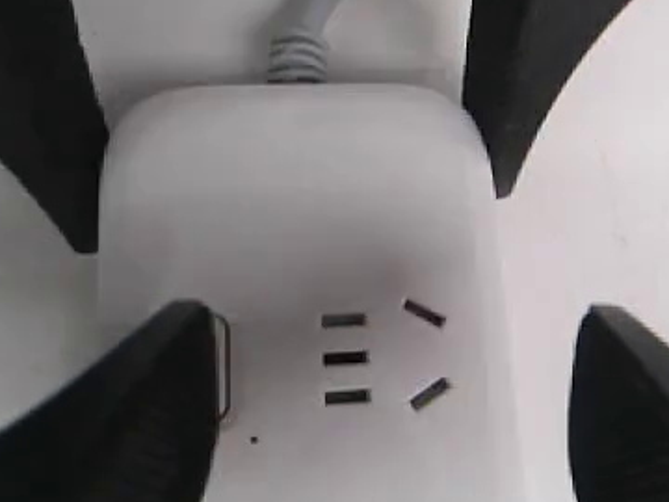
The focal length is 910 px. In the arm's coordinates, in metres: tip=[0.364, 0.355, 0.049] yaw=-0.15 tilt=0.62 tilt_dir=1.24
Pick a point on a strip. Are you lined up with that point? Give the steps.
Strip: at (352, 237)
Where the gripper would land, going straight down: (365, 411)
Offset right in the picture ≈ -0.003 m
Offset up in the picture ≈ 0.028 m
Picture right, in the arm's axes = (cos(yaw), sin(yaw)) = (cos(-0.15), sin(-0.15)) = (0.989, -0.149)
Picture up, in the arm's axes = (-sin(yaw), cos(yaw)) = (0.149, 0.989)
Move = offset right × picture right + offset up × picture up = -0.003 × (0.989, -0.149) + 0.028 × (0.149, 0.989) = (0.001, 0.028) m
New position = tip + move = (0.364, 0.355) + (0.001, 0.028) = (0.365, 0.383) m
Length of the move = √(0.001² + 0.028²) = 0.028 m
Lined up (within 0.02 m)? 0.028 ≥ 0.02, so no
